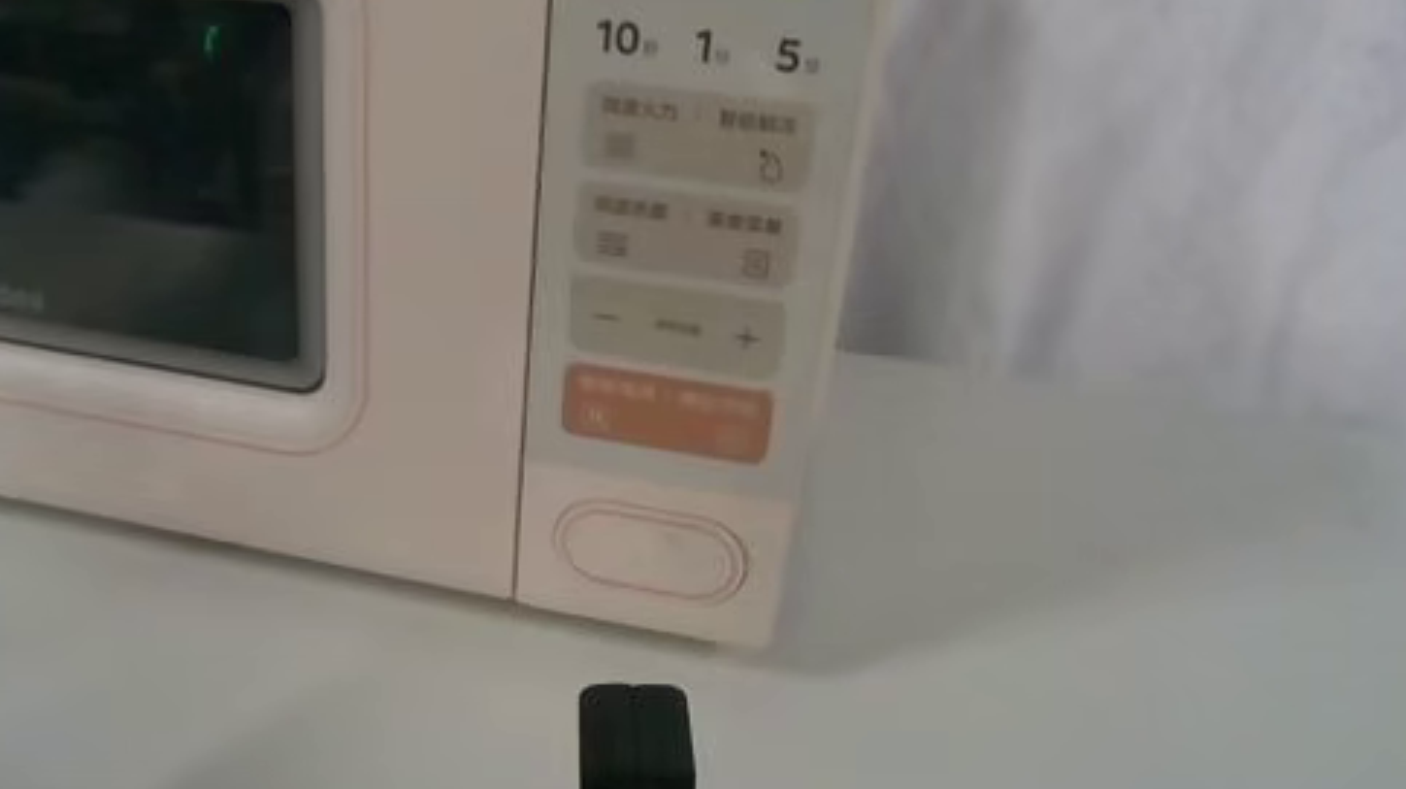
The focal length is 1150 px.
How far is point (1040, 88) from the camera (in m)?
0.615
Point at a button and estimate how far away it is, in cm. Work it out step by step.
Location: (624, 545)
Endpoints: (553, 534), (746, 568)
Size in the image = √((746 - 553)² + (568 - 534)²) = 196 px
Actual size ≈ 5.8 cm
Distance = focal length × actual size / size in the image = 1150 × 5.8 / 196 = 34.0 cm
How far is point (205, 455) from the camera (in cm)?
36.4
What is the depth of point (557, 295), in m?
0.317
